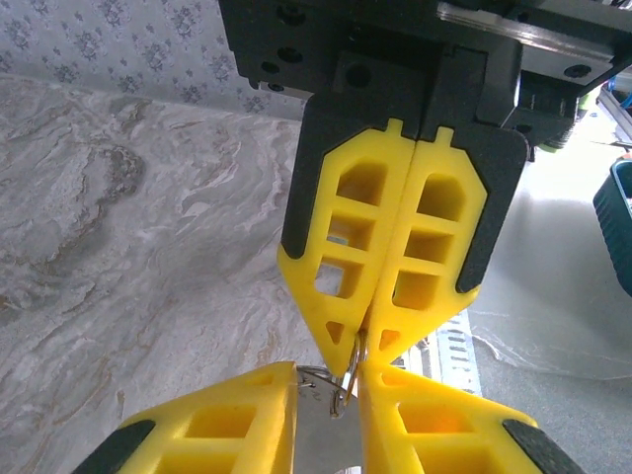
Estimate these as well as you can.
Question: If I'm looking through this camera, how far away is the surface at (379, 154)?
Answer: 0.088 meters

Question: closest to cam between the surface at (70, 270) and the surface at (316, 109)?
Answer: the surface at (316, 109)

Question: What's the distance to the surface at (539, 306) from the camera position?
Answer: 0.454 meters

Question: what is distance between the surface at (316, 109) and the surface at (539, 306)
Answer: 0.464 meters

Question: How far is it from the surface at (148, 359) over to the surface at (83, 267)?
Answer: 0.135 meters

Question: Tell me the distance from the viewpoint to the surface at (89, 38).
Answer: 0.649 meters

Question: Let me know the depth of the surface at (148, 359).
Answer: 0.352 meters

Question: Checking: how far is the surface at (83, 267) from my camera right now?
Answer: 0.407 meters

